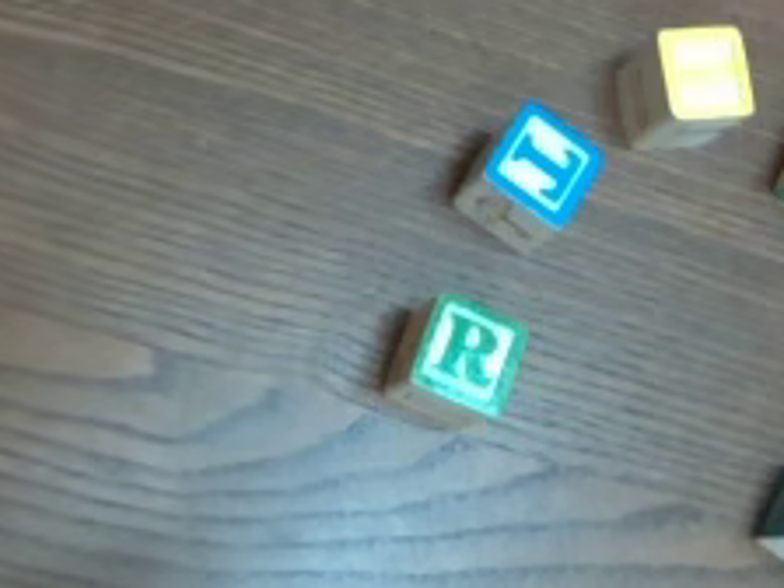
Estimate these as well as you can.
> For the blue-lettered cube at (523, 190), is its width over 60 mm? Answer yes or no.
No
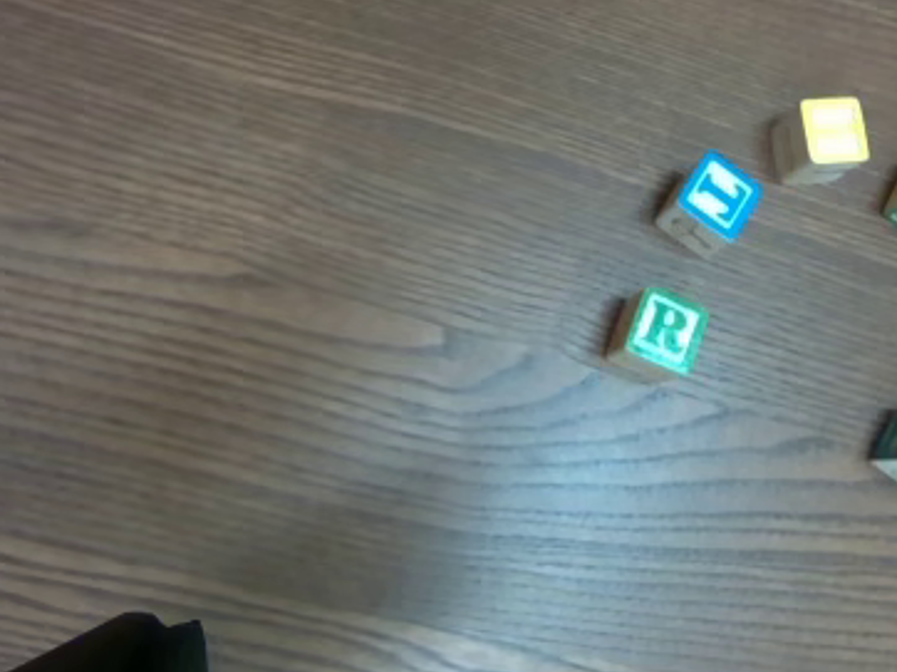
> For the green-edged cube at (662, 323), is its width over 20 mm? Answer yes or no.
Yes
